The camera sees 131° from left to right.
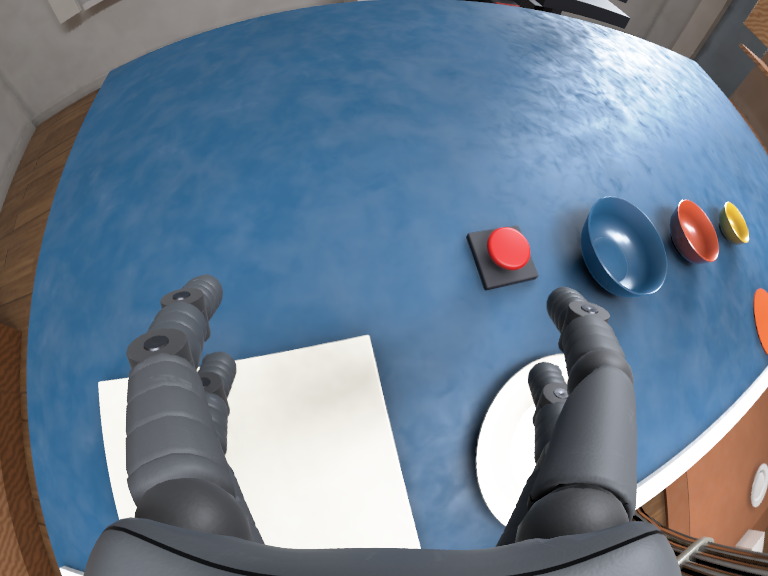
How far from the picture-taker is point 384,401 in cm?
27.2

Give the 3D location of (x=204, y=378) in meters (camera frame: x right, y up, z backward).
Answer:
(-0.071, -0.036, -0.117)

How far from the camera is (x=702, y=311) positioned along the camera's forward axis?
0.32 m

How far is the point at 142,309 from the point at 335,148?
0.952 ft

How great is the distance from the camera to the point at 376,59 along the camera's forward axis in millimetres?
450

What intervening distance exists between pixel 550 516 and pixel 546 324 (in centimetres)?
30.9

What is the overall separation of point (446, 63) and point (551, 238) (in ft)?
1.10

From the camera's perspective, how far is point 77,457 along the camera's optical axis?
0.774 feet

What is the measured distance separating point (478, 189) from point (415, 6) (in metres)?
0.52

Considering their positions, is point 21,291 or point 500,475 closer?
point 500,475

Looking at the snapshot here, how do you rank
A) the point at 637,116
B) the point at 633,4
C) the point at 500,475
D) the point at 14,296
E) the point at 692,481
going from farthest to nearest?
the point at 633,4 → the point at 14,296 → the point at 692,481 → the point at 637,116 → the point at 500,475

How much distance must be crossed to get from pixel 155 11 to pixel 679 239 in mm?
2873

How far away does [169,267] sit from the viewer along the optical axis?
12.55 inches

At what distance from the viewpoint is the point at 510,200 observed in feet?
1.19

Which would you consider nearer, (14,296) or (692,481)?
(692,481)

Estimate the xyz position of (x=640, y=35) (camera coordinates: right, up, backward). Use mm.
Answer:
(2716, 2674, -2093)

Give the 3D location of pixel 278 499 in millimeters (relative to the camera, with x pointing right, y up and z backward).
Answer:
(-89, -179, -236)

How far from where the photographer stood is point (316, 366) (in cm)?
27.8

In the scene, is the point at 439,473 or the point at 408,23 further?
the point at 408,23

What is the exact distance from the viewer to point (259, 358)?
0.912 ft

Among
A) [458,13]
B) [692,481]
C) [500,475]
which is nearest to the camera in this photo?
[500,475]

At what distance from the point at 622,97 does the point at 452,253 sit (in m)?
0.55

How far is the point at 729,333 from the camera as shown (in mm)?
313
